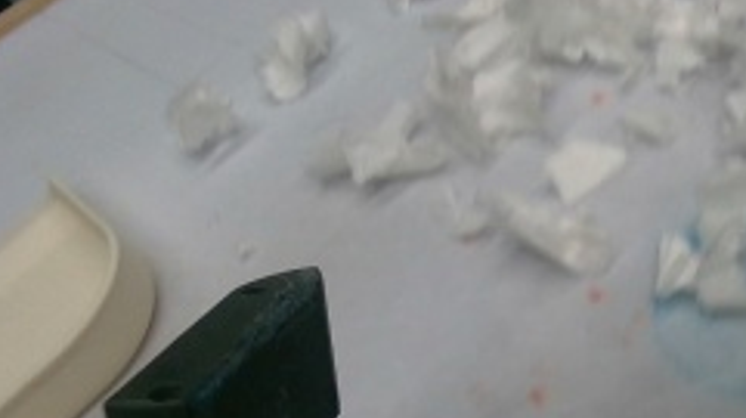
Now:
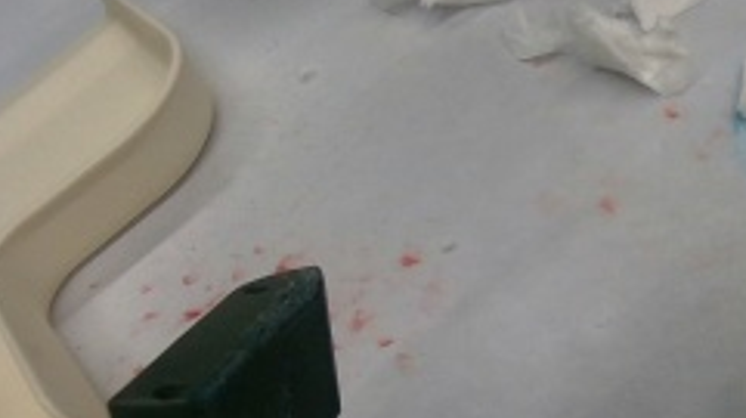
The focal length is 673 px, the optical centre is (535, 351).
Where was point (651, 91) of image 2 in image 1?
[574, 273]
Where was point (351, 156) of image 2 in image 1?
hidden
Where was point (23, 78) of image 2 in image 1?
out of view
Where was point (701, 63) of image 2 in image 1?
[620, 241]
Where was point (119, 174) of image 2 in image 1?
[57, 380]
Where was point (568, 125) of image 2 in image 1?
[497, 308]
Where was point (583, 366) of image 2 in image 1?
out of view
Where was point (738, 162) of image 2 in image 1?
[659, 348]
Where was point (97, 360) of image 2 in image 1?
out of view
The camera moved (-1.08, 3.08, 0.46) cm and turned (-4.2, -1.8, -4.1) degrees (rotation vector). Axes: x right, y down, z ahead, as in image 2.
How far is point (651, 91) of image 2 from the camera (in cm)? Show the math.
In image 1: (574, 273)
Lens distortion: small
Without the rotation = (574, 273) rotated by (4.2, 1.8, 4.1) degrees = (603, 226)
Disparity in y = 226 - 91 = 135 px
Pixels from centre = 226 - 351 = -125 px
Depth = (focal length * move down - pixels from centre * move ahead) / disparity = (673 * 3.08 - (-125) * 0.46) / 135 = (2072.84 - (-57.5)) / 135 = 2130.34 / 135 = 15.8 cm
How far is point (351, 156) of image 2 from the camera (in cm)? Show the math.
In image 1: hidden, so can't triangulate
Depth: about 17.1 cm
